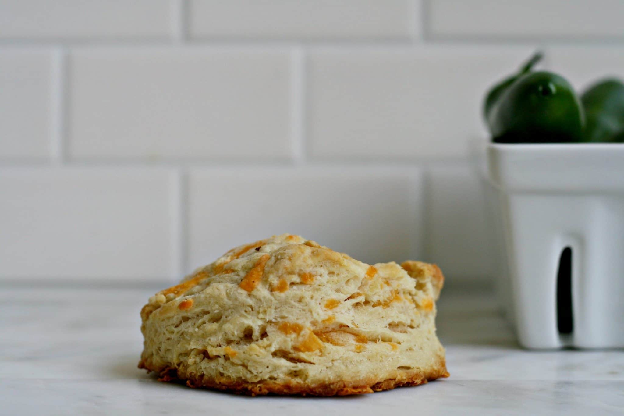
Distance (the cheddar biscuit near x=296, y=322, the surface at x=565, y=165) (centimeters) = 11.2
true distance the surface at x=571, y=220 to the surface at x=589, y=193 (centimeters) = 1.1
nearer item, the surface at x=589, y=193 vs the cheddar biscuit = cheddar biscuit
distance camera to the surface at x=571, y=220 (centimeters) = 33.9
